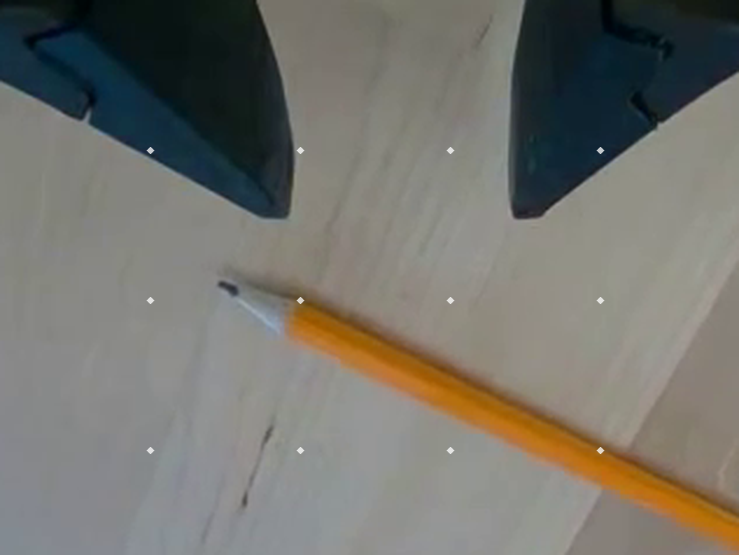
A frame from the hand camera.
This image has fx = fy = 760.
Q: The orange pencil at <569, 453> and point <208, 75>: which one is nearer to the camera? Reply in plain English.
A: That's point <208, 75>.
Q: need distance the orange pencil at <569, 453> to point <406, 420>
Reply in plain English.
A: Around 36 mm, point to point.
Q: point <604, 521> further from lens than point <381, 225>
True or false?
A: true
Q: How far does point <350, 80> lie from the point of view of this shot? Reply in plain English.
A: Roughly 138 mm.
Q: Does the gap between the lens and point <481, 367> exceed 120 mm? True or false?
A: true
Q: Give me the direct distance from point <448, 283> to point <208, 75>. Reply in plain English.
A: 81 mm or so.
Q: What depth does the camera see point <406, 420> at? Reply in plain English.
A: I'd estimate 163 mm.
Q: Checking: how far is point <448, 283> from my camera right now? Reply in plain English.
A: Somewhere near 151 mm.
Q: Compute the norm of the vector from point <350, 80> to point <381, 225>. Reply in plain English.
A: Best guess: 27 mm.
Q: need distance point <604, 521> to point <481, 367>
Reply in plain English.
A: I'd say 51 mm.
